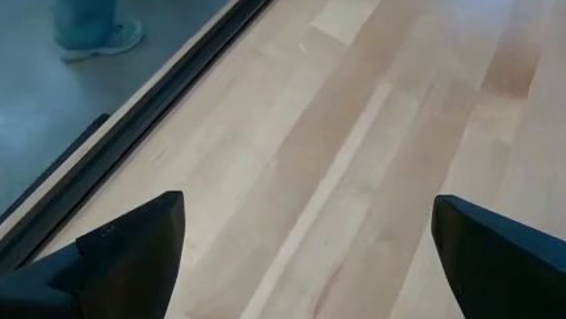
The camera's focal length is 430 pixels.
### closer one? pixel (458, 104) / pixel (49, 26)
pixel (458, 104)

### closer one? pixel (137, 110) / pixel (51, 288)
pixel (51, 288)

### closer one? pixel (497, 156) / pixel (184, 294)
pixel (184, 294)

### At what distance from the camera does pixel (531, 88) appear? Use metres.
0.472

### how far away is pixel (497, 156) from pixel (137, 110)
Use metres.
0.337

### Not the pixel distance, the real one: how far is pixel (458, 104) from pixel (184, 294)? Use metres.
0.324

